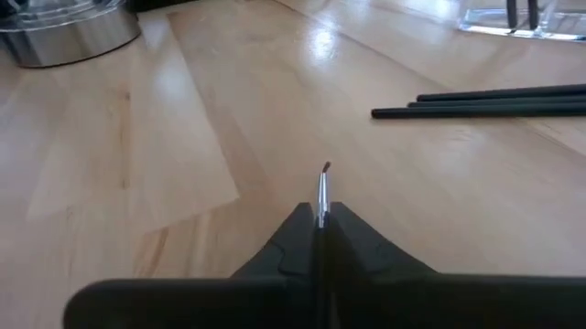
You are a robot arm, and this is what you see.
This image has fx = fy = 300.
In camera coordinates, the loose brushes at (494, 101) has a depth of 0.167 meters.
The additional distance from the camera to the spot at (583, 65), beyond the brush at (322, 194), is 0.062 meters.
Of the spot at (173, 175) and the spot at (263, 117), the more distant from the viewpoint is the spot at (263, 117).
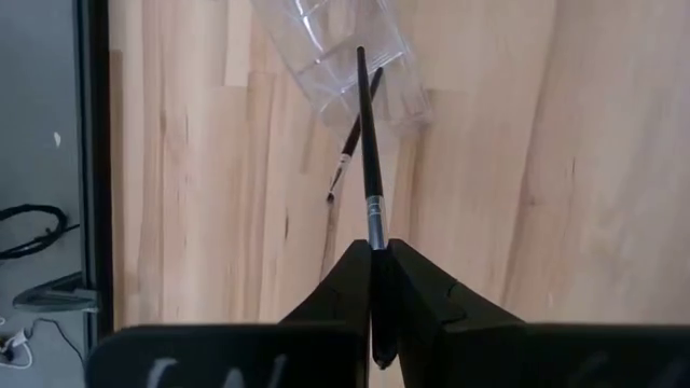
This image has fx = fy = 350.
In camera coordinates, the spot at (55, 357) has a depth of 1.700 meters.
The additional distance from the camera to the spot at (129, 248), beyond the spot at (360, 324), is 0.305 meters.
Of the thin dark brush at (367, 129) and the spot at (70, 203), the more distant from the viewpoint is the spot at (70, 203).
